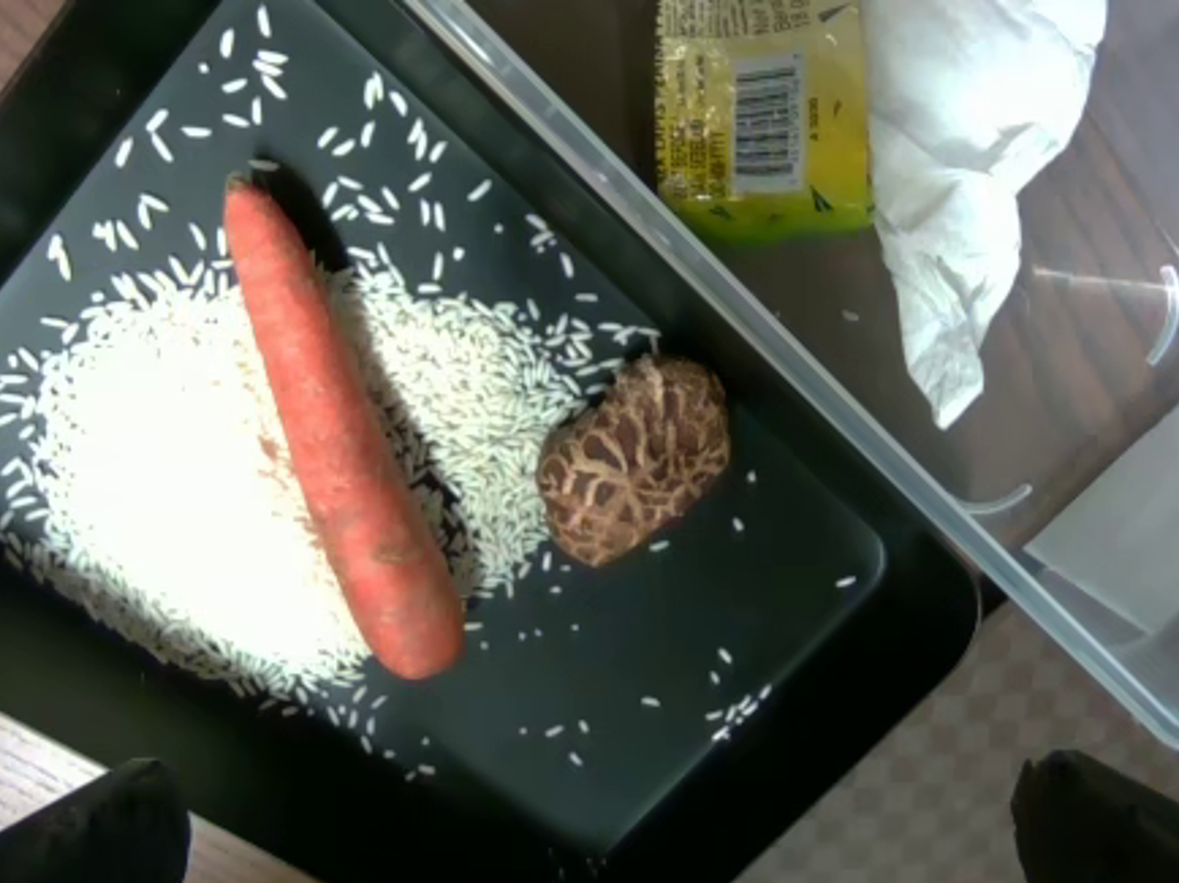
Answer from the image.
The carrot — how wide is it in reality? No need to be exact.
About 2 cm
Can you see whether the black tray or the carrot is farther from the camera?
The black tray
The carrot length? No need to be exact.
About 13 cm
